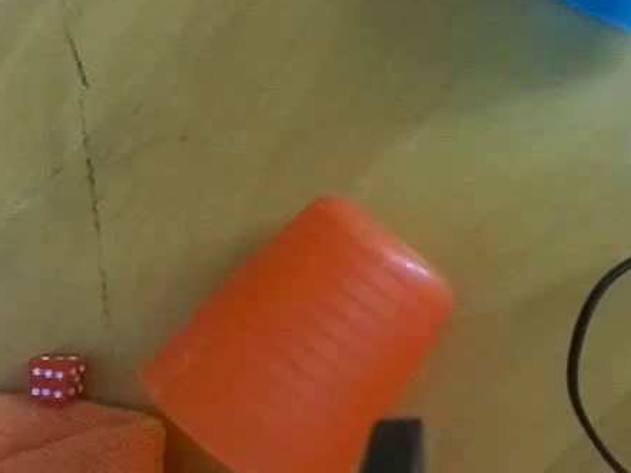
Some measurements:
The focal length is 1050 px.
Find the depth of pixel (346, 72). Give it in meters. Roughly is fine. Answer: 0.38 meters
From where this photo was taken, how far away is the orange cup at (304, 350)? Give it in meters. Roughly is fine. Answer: 0.32 meters
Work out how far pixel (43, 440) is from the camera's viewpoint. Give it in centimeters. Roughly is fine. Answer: 40 centimeters
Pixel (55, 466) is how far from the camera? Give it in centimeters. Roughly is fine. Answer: 38 centimeters
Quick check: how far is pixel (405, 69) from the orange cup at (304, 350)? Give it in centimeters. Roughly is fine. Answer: 11 centimeters
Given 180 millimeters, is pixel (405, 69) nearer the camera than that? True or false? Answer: False
